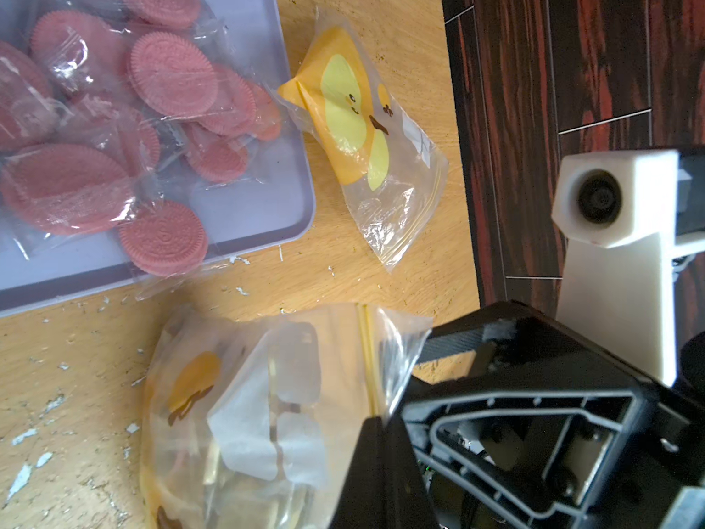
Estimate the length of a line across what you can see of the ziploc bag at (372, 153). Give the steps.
Physical size: about 19.6 cm
Endpoints: (305, 56), (424, 226)
Size in the image = sqrt((424 - 305)^2 + (226 - 56)^2) = 208 px
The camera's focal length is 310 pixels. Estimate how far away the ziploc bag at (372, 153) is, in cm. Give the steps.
Distance = focal length * physical size / size in the image = 310 * 19.6 / 208 = 29.2 cm
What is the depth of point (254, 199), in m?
0.247
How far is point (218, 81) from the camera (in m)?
0.197
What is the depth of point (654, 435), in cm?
10.9
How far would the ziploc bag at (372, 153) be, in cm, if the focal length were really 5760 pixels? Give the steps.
Distance = focal length * physical size / size in the image = 5760 * 19.6 / 208 = 542.8 cm
